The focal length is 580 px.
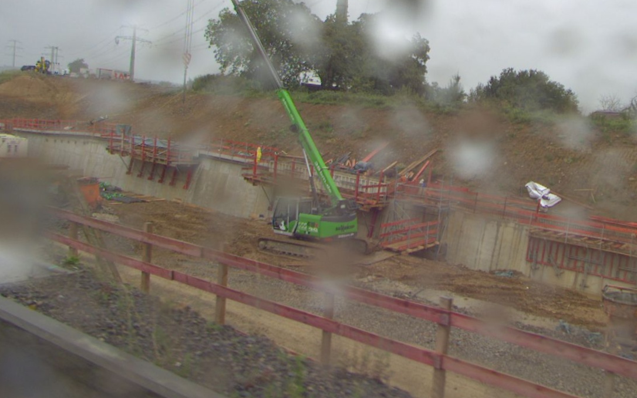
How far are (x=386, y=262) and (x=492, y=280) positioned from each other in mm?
5263

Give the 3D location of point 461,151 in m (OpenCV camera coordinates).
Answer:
(10.08, -3.21, 39.77)

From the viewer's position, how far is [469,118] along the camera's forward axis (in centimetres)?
4403

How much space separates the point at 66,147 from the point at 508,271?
177ft

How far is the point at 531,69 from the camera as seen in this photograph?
66573 millimetres

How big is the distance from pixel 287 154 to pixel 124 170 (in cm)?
1921

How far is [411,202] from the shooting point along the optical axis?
3300 centimetres

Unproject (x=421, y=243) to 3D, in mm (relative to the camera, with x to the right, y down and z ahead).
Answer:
(5459, 2268, 30554)

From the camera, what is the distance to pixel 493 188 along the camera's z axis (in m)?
34.6

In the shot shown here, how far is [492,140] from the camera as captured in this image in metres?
39.8

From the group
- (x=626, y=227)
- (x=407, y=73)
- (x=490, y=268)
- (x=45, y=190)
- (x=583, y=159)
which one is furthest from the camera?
(x=407, y=73)

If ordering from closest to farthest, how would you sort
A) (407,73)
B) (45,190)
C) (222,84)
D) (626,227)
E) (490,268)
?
(626,227), (490,268), (45,190), (222,84), (407,73)

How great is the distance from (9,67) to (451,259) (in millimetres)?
27604

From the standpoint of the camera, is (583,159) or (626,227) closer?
(626,227)

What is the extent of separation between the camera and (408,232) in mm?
34852

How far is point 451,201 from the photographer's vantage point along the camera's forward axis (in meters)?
34.1

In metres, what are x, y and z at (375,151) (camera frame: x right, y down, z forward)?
(4.31, -3.47, 43.35)

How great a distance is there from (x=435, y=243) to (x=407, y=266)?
540cm

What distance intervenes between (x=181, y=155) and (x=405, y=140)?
1906 cm

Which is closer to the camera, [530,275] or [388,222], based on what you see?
[530,275]

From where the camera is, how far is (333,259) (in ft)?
87.6

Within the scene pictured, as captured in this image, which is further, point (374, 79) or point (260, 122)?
point (374, 79)

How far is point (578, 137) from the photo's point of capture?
36165mm
